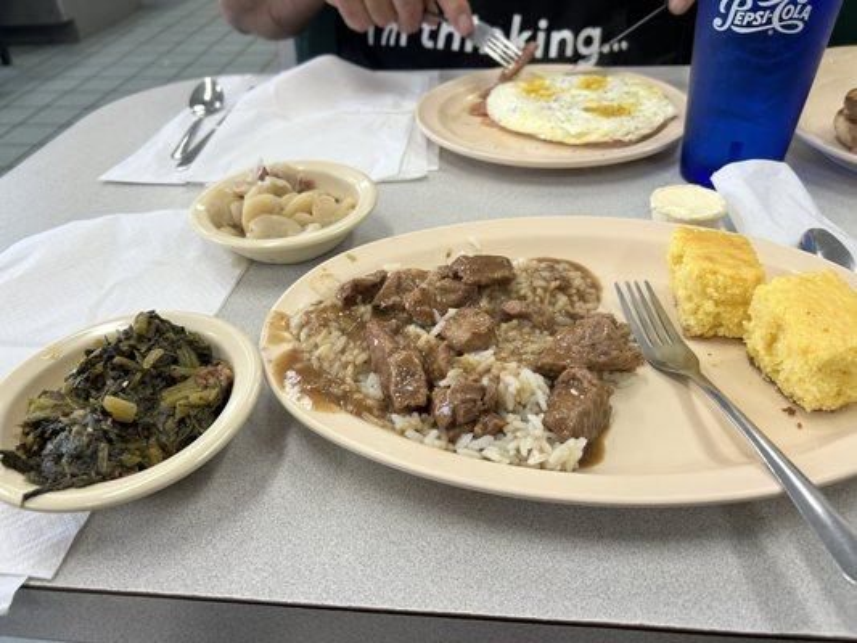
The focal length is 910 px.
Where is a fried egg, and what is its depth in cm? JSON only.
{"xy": [579, 108], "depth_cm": 76.3}
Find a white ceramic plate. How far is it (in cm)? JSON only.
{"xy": [526, 148], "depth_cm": 74.6}
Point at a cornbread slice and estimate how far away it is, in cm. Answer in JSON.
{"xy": [713, 280], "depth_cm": 54.5}
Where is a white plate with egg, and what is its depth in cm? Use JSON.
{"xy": [555, 113], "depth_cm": 75.8}
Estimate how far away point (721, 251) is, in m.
0.56
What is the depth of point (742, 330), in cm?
55.5
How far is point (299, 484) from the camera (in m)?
0.50
